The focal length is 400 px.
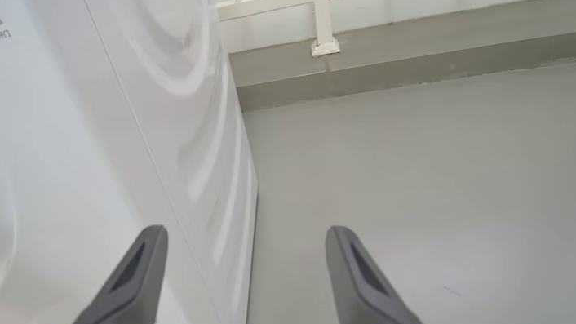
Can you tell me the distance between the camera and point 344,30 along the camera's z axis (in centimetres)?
133.0

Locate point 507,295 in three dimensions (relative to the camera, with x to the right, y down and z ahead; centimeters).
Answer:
(29.7, 18.4, 57.3)

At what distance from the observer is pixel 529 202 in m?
0.717

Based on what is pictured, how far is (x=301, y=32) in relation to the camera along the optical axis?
1.297 metres

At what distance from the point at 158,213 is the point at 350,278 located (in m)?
0.252

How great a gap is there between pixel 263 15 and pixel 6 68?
1130mm

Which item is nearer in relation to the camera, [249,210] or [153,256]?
[153,256]

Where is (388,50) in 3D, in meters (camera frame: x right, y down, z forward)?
(0.263, -0.299, 1.165)

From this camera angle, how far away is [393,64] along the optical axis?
1108mm

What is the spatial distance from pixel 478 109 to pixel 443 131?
11.8cm

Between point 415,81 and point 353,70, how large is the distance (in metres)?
0.163

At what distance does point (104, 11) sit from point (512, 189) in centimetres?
72.0

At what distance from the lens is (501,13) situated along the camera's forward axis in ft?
4.052

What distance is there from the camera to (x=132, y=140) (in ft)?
0.930

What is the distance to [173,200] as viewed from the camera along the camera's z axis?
345 millimetres

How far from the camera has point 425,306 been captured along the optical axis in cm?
57.5

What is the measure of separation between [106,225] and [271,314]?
37.8 centimetres

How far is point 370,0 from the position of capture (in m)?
1.286

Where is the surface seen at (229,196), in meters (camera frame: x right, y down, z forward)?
(-0.086, 0.048, 0.570)

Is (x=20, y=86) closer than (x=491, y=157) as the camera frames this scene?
Yes

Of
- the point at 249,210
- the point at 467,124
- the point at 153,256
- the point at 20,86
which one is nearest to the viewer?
the point at 153,256

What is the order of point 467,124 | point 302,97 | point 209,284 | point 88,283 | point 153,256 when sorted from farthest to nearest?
1. point 302,97
2. point 467,124
3. point 209,284
4. point 88,283
5. point 153,256

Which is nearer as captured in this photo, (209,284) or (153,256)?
(153,256)
